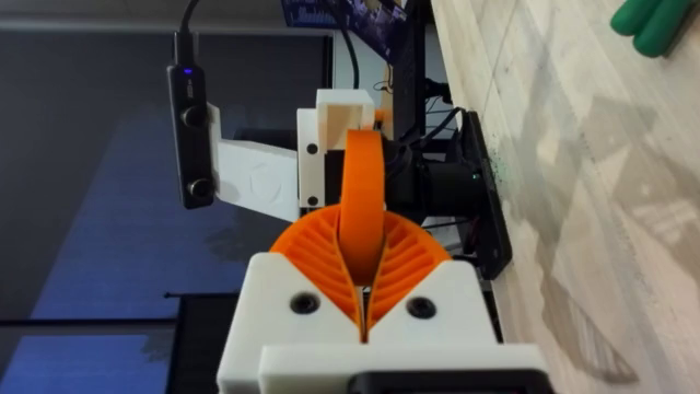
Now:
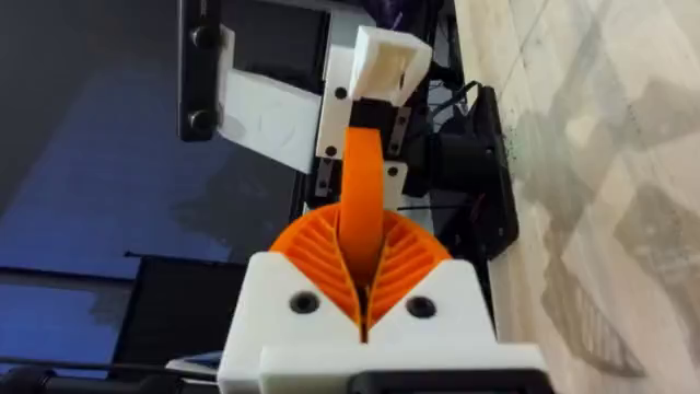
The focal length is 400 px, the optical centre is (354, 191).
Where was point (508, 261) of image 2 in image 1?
[506, 281]
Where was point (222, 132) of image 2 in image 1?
[220, 197]
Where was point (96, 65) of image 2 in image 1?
[120, 119]
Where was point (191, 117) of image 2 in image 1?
[191, 186]
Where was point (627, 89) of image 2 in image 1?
[578, 119]
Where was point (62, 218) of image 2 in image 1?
[104, 268]
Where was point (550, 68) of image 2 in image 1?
[519, 95]
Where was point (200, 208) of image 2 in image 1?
[230, 242]
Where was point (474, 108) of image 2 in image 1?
[461, 134]
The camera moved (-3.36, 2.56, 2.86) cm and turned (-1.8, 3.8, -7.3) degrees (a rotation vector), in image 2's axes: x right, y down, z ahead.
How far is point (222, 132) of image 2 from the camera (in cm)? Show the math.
Same point in image 1: (220, 197)
Lens distortion: small
With the camera's turn undone = (220, 197) rotated by (1.8, -3.8, 7.3) degrees = (191, 165)
Disparity in y = 165 - 132 = 33 px
Pixels from centre = 165 - 191 = -26 px
Depth = (focal length * move down - pixels from centre * move ahead) / disparity = (400 * 2.56 - (-26) * 2.86) / 33 = (1024 - (-74.36)) / 33 = 1098.36 / 33 = 33.3 cm
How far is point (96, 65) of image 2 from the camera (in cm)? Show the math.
Same point in image 1: (120, 119)
Lens distortion: small
With the camera's turn undone = (120, 119) rotated by (1.8, -3.8, 7.3) degrees = (94, 70)
Disparity in y = 70 - 65 = 5 px, too small to triangulate
Depth by eye ~ 247.3 cm
